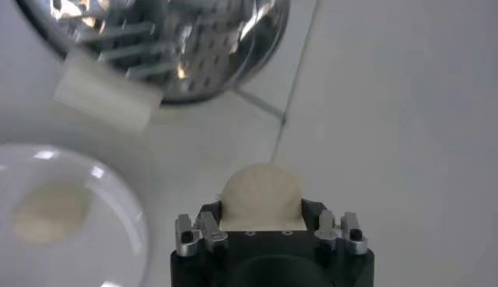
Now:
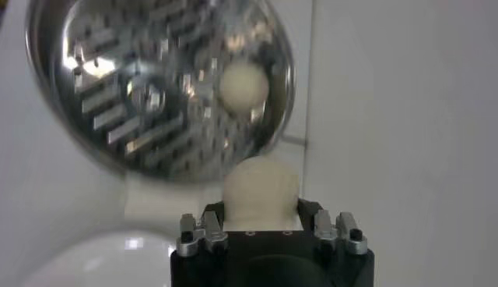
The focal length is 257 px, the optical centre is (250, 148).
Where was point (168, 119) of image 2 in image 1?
[140, 20]
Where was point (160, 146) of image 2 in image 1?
[124, 45]
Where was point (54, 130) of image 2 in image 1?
[1, 10]
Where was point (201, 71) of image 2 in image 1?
out of view
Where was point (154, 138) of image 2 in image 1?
[118, 35]
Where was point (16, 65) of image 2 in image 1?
out of view
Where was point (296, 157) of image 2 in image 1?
[270, 129]
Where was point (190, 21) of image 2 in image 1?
out of view
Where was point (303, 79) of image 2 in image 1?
[295, 54]
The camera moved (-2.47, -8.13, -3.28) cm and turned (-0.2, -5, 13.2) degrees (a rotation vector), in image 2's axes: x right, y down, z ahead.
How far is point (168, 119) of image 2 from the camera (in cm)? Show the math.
In image 1: (140, 20)
Lens distortion: small
With the camera's turn undone = (140, 20) rotated by (0.2, 5, -13.2) degrees = (140, 49)
Parallax in y = 49 - 119 = -70 px
Pixels from centre = 49 - 148 = -99 px
Depth = (focal length * move down - pixels from centre * move ahead) / parallax = (257 * (-8.13) - (-99) * (-3.28)) / (-70) = (-2089.41 - 324.72) / (-70) = -2414.13 / (-70) = 34.5 cm
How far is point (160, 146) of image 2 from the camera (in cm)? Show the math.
In image 1: (124, 45)
Lens distortion: small
With the camera's turn undone = (124, 45) rotated by (0.2, 5, -13.2) degrees = (131, 76)
Parallax in y = 76 - 146 = -70 px
Pixels from centre = 76 - 148 = -72 px
Depth = (focal length * move down - pixels from centre * move ahead) / parallax = (257 * (-8.13) - (-72) * (-3.28)) / (-70) = (-2089.41 - 236.16) / (-70) = -2325.57 / (-70) = 33.2 cm
